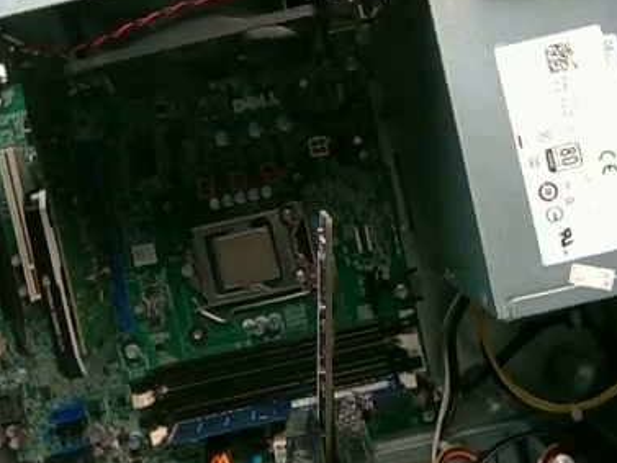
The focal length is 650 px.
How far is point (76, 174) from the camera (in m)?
0.337
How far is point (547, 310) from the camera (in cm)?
22.6
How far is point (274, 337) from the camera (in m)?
0.370
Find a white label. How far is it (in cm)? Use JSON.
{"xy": [571, 113], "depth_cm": 22.4}
